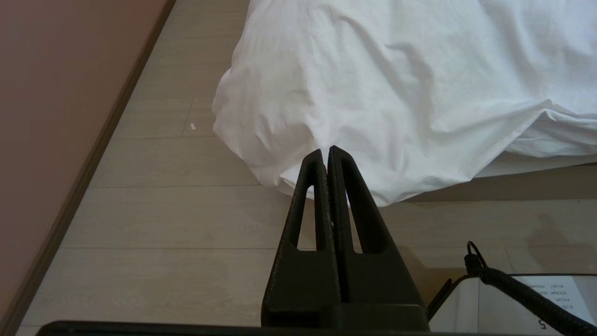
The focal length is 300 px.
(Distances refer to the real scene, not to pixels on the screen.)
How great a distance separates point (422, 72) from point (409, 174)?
0.123 m

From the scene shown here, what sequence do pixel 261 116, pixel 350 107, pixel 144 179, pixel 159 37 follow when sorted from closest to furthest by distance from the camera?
pixel 350 107 → pixel 261 116 → pixel 144 179 → pixel 159 37

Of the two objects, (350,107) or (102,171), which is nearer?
(350,107)

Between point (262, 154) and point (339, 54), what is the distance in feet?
0.673

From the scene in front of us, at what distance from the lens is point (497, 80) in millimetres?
364

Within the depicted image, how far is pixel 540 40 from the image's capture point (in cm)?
34.4

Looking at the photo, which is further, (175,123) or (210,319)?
(175,123)

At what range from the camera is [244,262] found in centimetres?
80.5

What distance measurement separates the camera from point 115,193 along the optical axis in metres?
0.973

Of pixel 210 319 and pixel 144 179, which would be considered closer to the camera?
pixel 210 319

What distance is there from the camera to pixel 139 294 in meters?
0.787

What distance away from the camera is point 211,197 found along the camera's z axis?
926mm

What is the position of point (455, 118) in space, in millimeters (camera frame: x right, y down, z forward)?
(191, -65, 368)

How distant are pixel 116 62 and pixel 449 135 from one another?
1.246 meters

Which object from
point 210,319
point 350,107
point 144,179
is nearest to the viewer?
point 350,107

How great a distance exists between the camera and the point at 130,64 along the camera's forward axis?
1.240 meters

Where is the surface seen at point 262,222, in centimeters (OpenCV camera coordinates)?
(-10.1, 14.3, 86.5)

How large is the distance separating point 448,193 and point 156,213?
2.841 feet

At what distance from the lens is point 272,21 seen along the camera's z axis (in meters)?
0.421

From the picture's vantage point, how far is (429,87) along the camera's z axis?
1.190ft

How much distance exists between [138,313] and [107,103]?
757mm

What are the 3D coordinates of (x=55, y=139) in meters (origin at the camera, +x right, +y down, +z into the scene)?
(-0.720, -0.096, 0.892)

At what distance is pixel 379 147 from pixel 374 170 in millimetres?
29
